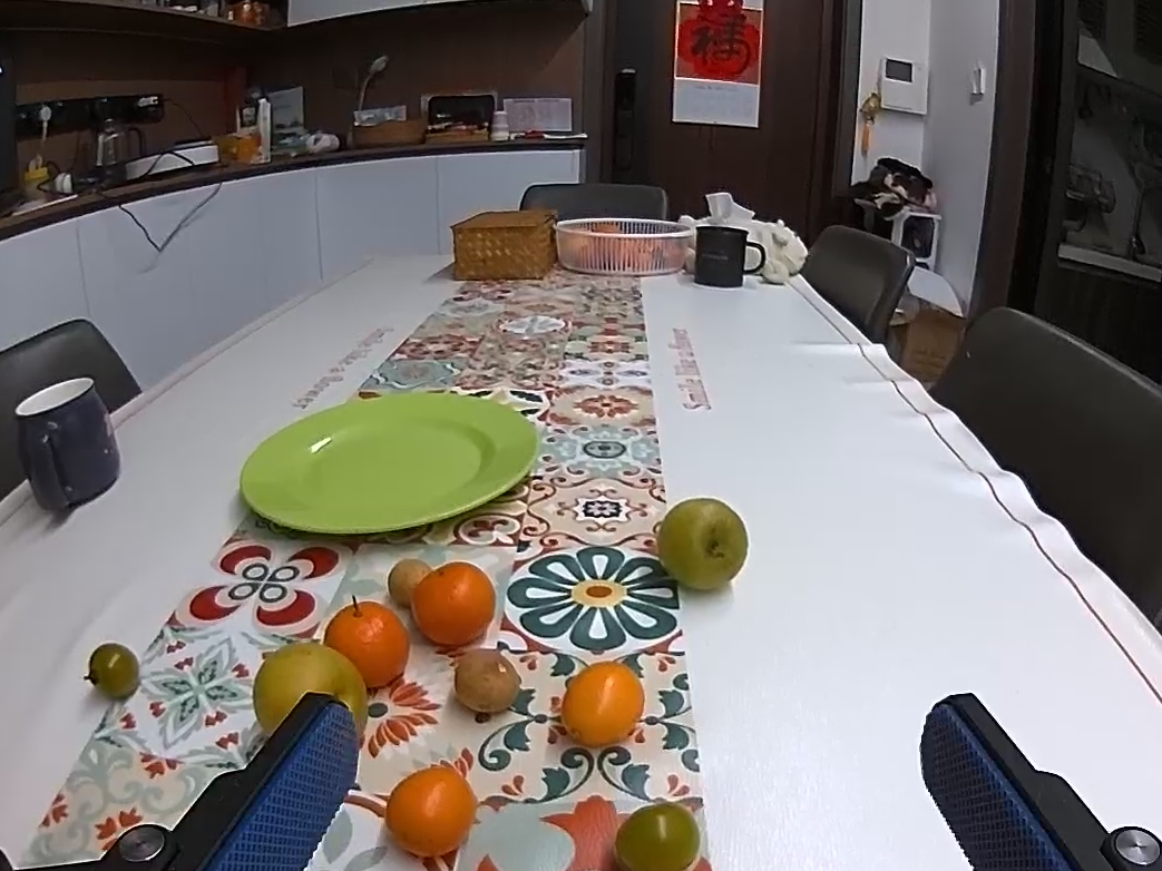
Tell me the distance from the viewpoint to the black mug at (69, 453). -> 39.9 centimetres
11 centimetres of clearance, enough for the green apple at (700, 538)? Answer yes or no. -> Yes
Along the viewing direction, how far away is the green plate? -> 48.4 centimetres
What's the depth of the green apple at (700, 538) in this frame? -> 35.2 centimetres
